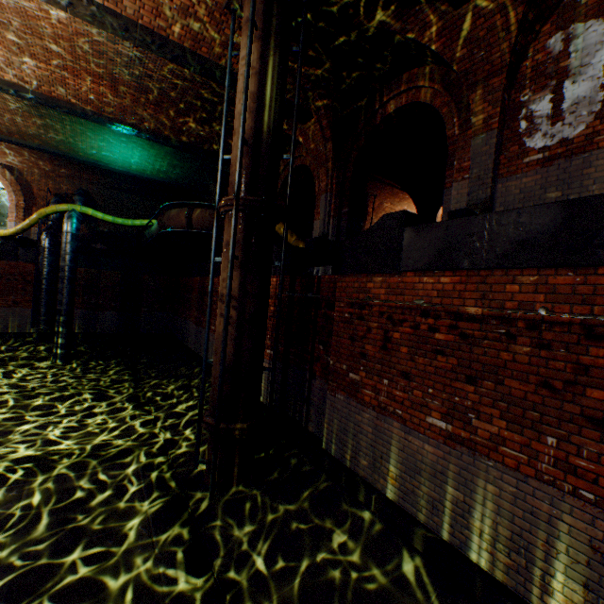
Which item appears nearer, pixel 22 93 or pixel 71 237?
pixel 22 93

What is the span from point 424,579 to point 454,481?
1.20 metres

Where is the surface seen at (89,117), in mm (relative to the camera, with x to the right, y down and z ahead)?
(-7333, -6358, 10406)

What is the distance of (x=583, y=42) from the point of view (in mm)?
4883

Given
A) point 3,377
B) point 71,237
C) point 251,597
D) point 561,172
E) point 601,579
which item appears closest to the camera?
point 601,579

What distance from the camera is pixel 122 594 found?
3.98 m

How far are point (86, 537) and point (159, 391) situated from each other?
6.31m

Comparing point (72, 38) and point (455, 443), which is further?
point (72, 38)

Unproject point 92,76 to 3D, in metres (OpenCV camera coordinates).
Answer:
(-6.25, -6.70, 8.98)

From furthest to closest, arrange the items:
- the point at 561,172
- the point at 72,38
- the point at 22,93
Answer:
1. the point at 22,93
2. the point at 72,38
3. the point at 561,172

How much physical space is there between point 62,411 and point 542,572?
11637mm

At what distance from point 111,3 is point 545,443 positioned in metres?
10.5

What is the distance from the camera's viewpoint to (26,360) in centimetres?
1364

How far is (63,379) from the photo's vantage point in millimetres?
12109

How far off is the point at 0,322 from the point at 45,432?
11.0 meters

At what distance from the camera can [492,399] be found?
3.62m

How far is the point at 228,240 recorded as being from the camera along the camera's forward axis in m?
5.84

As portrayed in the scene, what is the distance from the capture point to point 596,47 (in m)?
4.75

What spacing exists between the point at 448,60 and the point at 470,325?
574cm

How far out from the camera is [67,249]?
45.3ft

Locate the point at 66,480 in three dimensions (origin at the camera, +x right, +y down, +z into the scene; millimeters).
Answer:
(-4690, 3562, 6016)

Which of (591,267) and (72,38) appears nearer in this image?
(591,267)

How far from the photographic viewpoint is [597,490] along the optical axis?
111 inches
